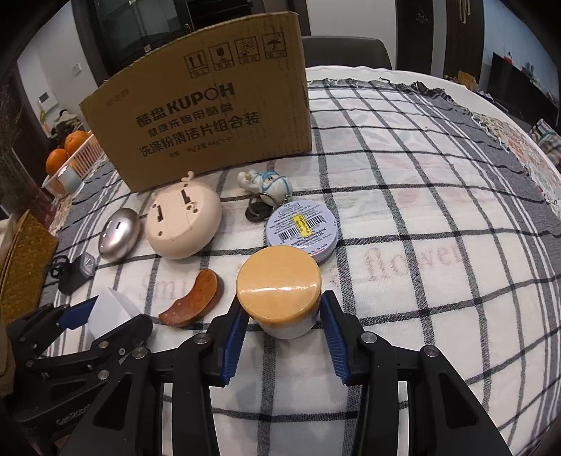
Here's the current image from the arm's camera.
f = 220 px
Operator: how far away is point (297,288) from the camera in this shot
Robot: around 9.3 cm
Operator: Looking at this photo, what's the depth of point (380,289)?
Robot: around 13.2 cm
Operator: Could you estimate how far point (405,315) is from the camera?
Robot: around 11.9 cm
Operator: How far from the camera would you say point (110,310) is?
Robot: around 12.1 cm
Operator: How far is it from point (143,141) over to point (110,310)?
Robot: around 16.5 cm
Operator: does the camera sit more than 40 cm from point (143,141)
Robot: no
